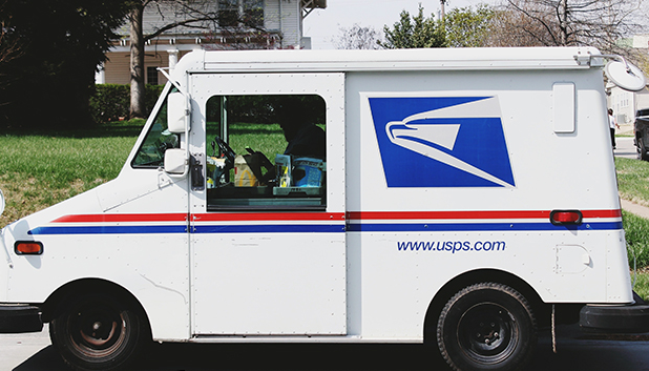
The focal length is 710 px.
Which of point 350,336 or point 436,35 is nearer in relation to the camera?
point 350,336

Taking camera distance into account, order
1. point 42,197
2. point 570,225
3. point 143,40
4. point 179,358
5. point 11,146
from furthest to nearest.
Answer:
point 143,40 → point 11,146 → point 42,197 → point 179,358 → point 570,225

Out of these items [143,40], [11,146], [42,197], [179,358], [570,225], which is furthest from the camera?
[143,40]

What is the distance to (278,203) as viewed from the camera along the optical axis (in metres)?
5.35

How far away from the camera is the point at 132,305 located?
17.9 feet

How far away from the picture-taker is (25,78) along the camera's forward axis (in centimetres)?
1932

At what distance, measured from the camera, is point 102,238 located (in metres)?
5.34

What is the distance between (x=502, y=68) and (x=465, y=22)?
37609 mm

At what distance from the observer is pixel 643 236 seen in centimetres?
928

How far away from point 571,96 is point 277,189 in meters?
2.29

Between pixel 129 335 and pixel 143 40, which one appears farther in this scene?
pixel 143 40

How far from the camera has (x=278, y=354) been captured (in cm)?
627

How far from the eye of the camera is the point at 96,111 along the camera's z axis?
2810cm

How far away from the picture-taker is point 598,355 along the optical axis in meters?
6.20

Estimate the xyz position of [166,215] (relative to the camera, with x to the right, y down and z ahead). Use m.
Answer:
(-1.17, 0.22, 5.31)

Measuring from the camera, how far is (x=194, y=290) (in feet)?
17.5

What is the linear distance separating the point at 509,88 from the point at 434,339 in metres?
2.02

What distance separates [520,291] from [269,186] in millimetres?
2063

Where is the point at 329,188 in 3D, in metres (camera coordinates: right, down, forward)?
(0.04, 0.02, 5.26)

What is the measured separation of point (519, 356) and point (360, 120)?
2.11 m

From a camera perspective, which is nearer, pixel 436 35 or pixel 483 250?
pixel 483 250

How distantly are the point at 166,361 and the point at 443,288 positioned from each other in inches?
95.9

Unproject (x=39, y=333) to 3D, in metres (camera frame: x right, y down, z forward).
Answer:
(-2.74, 1.42, 6.96)
